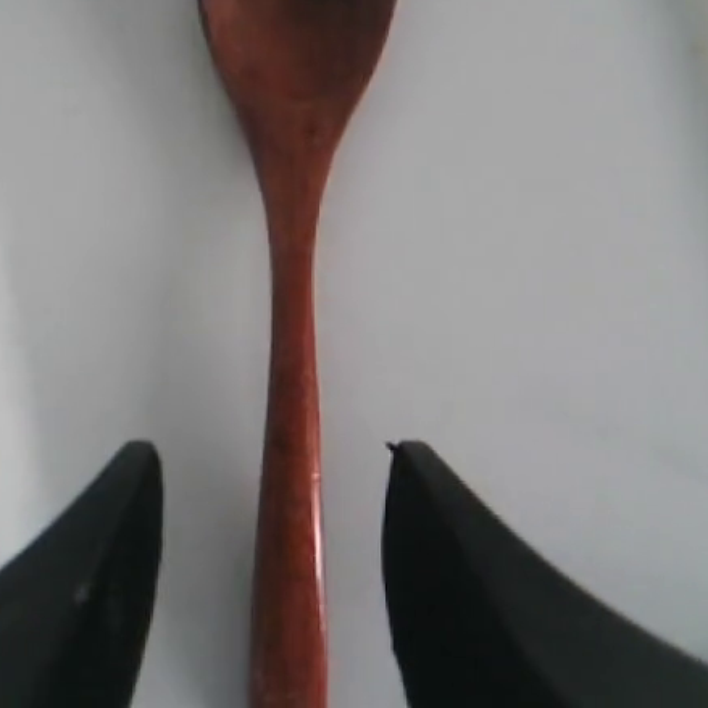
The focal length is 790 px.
- fingertips to the white tray at (x=566, y=158) along approach axis: 67 mm
- the white tray at (x=566, y=158) side relative to gripper (left/right): right
- required fingertip move to reach the dark wooden spoon at (x=294, y=5): right: 4 mm, up: 69 mm, forward: 65 mm
